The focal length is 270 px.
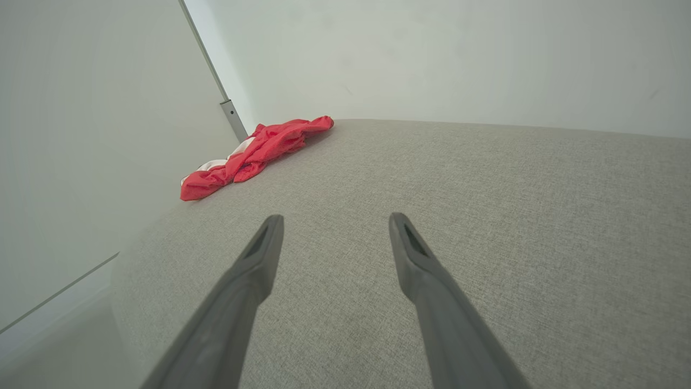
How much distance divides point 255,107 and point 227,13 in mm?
302

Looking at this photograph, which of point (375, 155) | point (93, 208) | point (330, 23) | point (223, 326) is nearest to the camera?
point (223, 326)

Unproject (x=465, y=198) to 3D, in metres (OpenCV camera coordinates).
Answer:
(0.105, -0.014, 0.230)

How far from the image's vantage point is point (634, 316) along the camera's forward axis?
128 mm

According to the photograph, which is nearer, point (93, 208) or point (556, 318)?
point (556, 318)

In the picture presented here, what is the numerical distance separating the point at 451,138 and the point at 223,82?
96.7 centimetres

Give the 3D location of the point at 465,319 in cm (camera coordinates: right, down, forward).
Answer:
(3.0, 2.6, 6.6)

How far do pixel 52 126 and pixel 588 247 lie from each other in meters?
1.15

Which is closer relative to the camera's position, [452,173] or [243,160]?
[452,173]

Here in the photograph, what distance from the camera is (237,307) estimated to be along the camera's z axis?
2.74 inches

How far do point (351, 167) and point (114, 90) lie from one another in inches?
35.12

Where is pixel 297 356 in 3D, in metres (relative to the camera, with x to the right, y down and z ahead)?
(-0.032, 0.094, 0.173)

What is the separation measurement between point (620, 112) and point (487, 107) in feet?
0.64

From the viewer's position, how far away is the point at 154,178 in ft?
2.97

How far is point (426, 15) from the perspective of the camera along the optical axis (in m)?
0.48

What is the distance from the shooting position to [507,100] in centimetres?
47.0

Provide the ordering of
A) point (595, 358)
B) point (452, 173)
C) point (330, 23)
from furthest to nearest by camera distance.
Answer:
point (330, 23) > point (452, 173) > point (595, 358)

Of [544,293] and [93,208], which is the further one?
[93,208]

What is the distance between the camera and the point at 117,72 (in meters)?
0.77

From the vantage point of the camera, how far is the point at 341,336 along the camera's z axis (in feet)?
0.56

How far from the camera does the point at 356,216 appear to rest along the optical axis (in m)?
0.25

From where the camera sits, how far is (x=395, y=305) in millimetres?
174

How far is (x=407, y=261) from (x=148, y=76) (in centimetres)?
108.3
